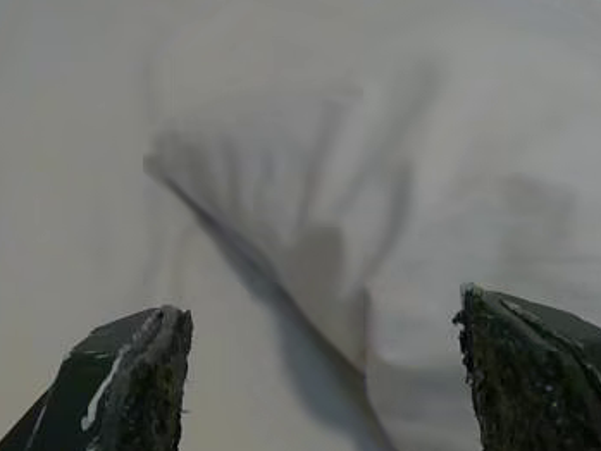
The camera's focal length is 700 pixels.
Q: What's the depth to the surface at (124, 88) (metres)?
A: 0.584 m from the camera.
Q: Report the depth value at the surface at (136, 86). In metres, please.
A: Roughly 0.590 m from the viewpoint.
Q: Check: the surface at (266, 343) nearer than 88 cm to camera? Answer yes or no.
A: yes
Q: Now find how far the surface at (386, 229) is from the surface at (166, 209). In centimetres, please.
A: About 19.5 cm.
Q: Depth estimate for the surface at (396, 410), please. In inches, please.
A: Close to 13.4 in.
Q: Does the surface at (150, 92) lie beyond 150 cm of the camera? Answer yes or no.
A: no
